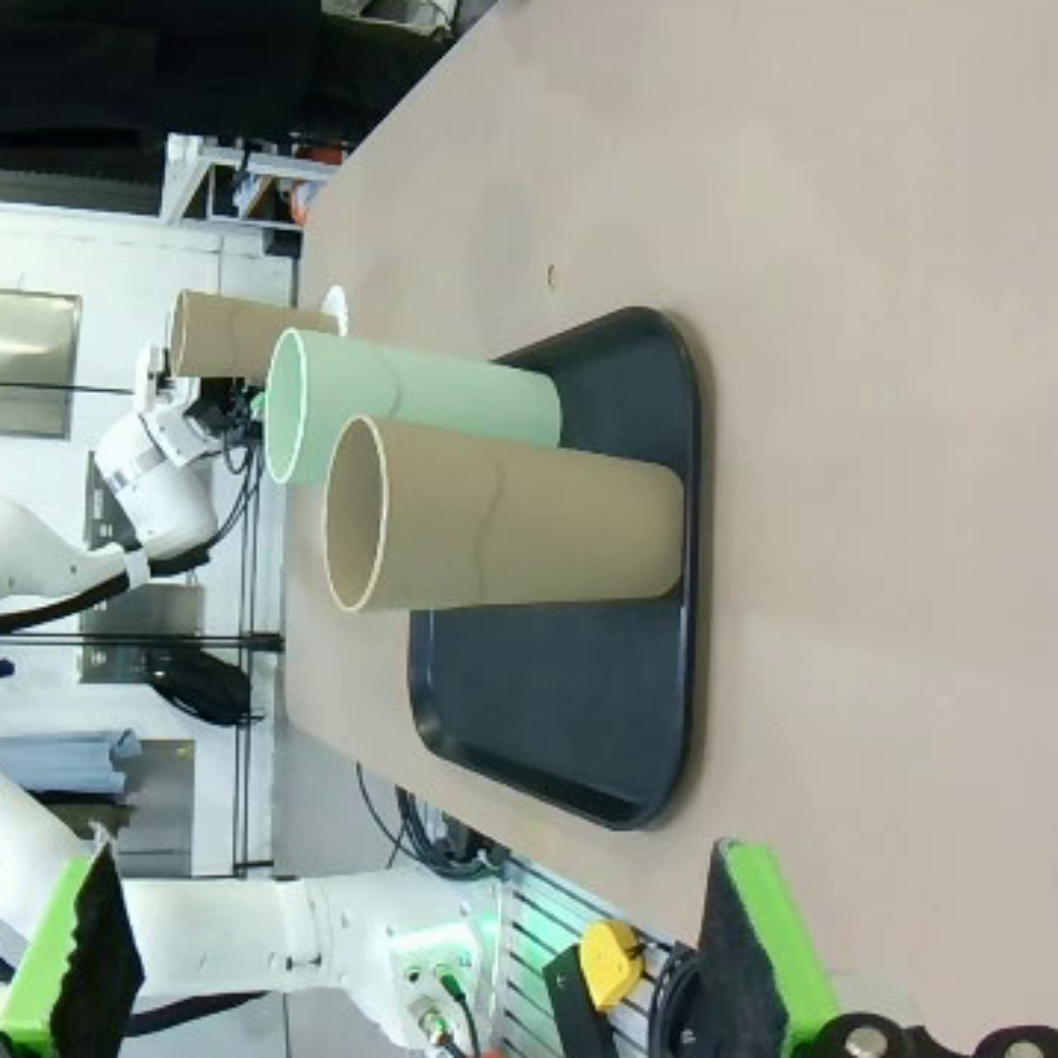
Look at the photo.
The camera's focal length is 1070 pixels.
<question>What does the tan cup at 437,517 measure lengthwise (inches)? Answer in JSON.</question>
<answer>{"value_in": 6.6}</answer>
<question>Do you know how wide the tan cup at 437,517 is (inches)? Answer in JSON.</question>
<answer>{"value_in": 2.8}</answer>
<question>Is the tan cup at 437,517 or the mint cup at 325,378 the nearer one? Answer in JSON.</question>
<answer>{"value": "tan cup"}</answer>
